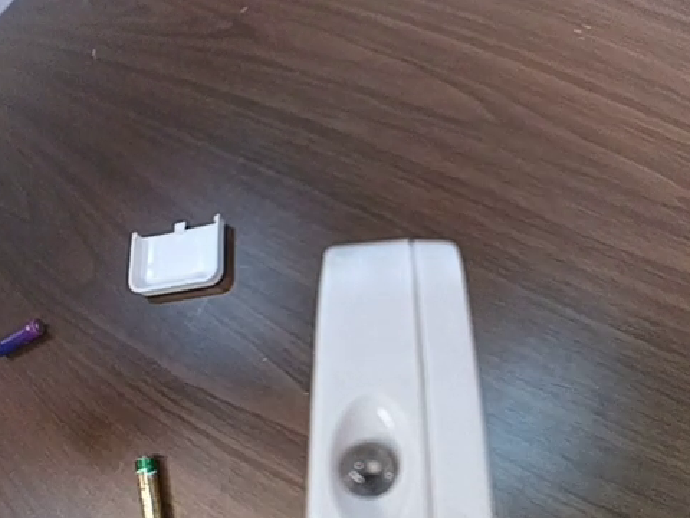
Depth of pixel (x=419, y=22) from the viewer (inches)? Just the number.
11.6

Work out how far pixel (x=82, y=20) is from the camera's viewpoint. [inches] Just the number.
15.2

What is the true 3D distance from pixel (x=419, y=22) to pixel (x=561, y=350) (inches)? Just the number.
8.8

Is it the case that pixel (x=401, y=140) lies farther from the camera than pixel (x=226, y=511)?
yes

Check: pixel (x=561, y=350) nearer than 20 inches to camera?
yes

